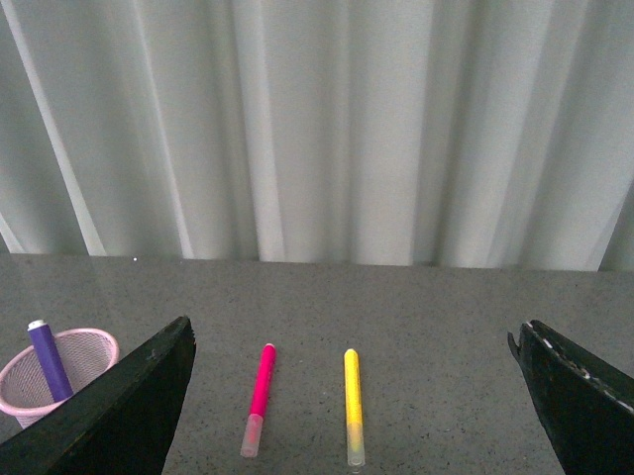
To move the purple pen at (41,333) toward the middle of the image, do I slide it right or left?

right

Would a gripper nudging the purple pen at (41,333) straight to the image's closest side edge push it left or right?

left

